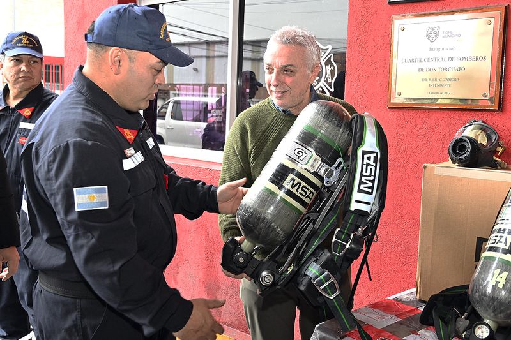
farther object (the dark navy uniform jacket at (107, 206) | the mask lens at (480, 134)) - The mask lens.
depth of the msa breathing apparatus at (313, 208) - 2.1 m.
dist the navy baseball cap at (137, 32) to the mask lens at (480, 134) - 1.1 m.
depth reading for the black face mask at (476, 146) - 2.2 m.
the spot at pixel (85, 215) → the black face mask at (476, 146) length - 1.1 m.
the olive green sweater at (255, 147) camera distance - 2.7 m.
